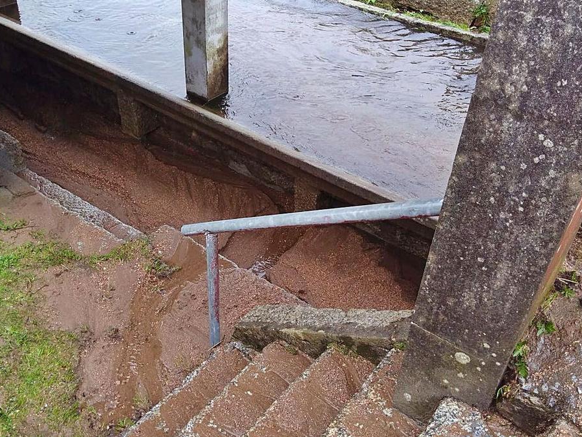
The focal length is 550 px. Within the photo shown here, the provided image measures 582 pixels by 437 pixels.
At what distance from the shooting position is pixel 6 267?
461 centimetres

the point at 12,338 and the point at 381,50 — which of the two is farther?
the point at 381,50

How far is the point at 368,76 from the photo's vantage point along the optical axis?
762 centimetres

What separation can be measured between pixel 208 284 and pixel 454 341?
1752 mm

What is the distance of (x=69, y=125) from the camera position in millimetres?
8530

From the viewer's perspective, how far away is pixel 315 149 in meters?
6.28

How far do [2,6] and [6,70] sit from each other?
3.84 ft

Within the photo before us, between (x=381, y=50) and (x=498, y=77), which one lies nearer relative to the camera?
(x=498, y=77)

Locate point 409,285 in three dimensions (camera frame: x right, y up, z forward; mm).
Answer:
(1201, -681, 5660)

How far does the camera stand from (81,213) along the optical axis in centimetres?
573

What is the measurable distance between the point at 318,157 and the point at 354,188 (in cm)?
74

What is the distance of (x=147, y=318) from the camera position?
14.3 ft

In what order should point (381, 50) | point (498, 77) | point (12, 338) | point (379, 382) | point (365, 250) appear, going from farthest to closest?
point (381, 50) > point (365, 250) > point (12, 338) > point (379, 382) > point (498, 77)

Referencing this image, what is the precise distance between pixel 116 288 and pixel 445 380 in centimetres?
325

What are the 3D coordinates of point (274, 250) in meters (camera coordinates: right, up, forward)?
(-0.19, -0.37, 6.20)

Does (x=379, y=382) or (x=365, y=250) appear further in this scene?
(x=365, y=250)

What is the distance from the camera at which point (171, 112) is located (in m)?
7.25

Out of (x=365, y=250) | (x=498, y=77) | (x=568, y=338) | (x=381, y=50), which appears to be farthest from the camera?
(x=381, y=50)

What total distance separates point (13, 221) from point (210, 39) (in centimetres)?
316

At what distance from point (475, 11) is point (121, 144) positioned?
6.07 m

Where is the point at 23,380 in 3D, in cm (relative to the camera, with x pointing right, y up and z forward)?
(-187, -113, 371)

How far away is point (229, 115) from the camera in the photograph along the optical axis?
6.84 metres

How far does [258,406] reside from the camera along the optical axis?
2.82 meters
